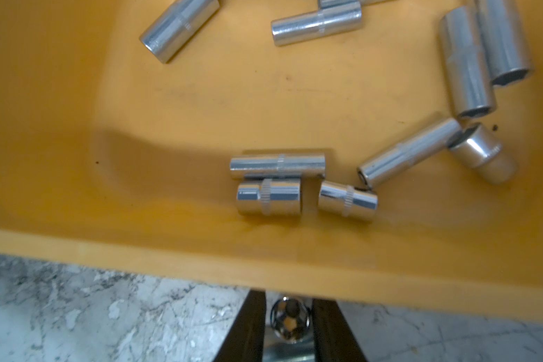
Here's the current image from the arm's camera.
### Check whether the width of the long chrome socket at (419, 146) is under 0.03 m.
Yes

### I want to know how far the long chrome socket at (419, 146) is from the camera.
Its depth is about 0.105 m.

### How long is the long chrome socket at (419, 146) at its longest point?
I'd put the long chrome socket at (419, 146) at 0.049 m.

